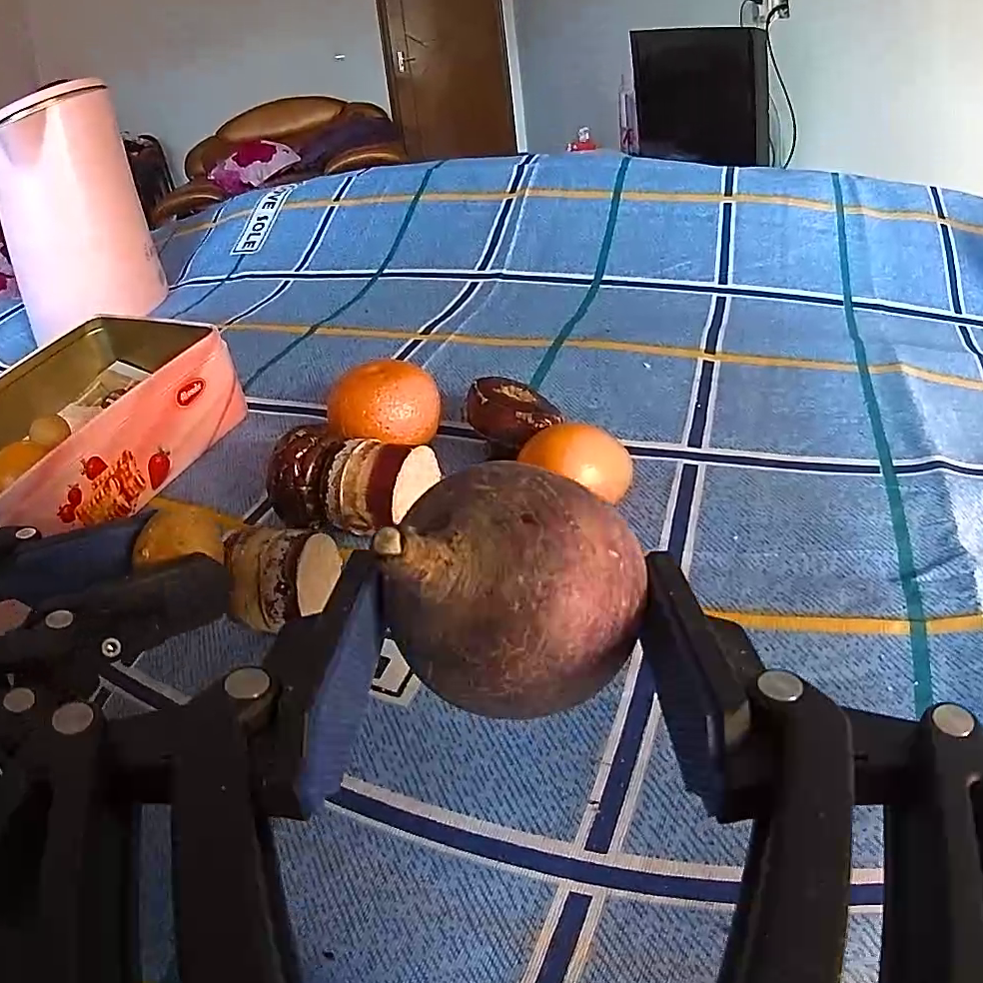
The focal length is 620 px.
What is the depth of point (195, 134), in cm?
355.2
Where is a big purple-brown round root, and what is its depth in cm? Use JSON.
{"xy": [513, 581], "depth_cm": 9.1}
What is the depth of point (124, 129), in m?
3.36
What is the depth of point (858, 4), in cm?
102.2
